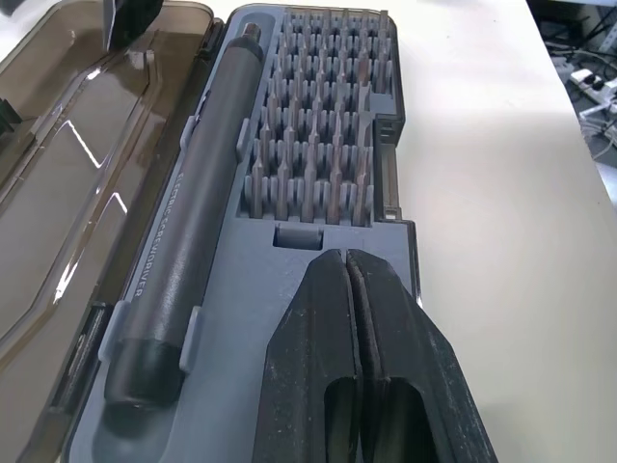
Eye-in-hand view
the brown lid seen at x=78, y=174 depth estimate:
14.0 cm.
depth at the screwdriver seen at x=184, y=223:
10.3 cm.
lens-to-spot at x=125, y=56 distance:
18.1 cm.
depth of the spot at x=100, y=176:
14.0 cm.
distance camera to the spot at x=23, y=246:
12.2 cm.
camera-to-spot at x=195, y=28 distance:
19.2 cm.
